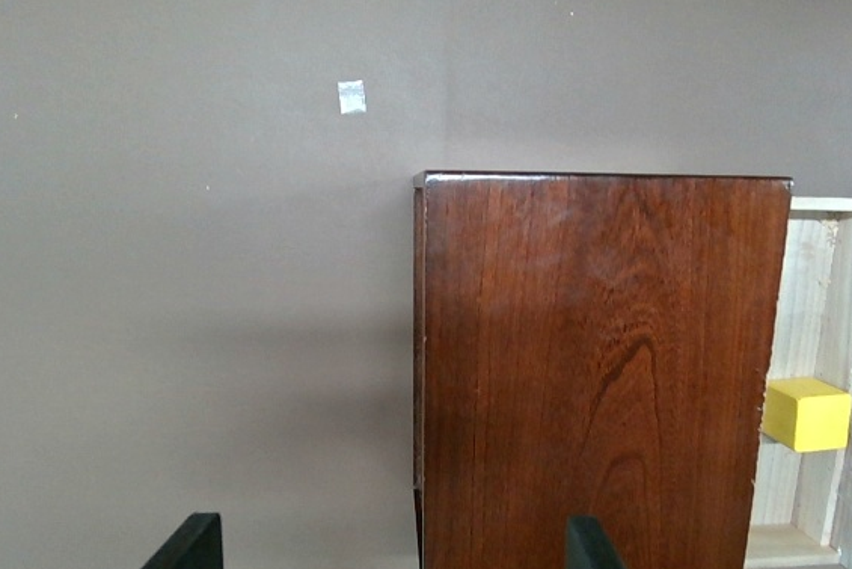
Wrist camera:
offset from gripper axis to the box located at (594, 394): Right 127 mm and down 23 mm.
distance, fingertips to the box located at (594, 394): 288 mm.
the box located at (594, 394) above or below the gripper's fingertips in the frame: Above.
